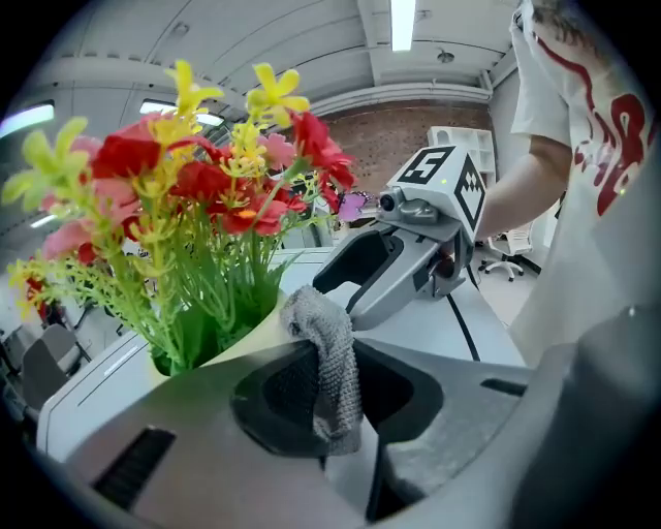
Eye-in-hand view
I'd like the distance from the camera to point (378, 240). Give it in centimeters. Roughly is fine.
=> 17cm.
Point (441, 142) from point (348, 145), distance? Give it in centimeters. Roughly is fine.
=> 154cm.
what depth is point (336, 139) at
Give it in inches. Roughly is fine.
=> 95in.
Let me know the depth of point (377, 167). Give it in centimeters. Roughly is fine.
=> 244cm.
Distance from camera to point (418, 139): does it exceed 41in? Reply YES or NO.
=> YES.
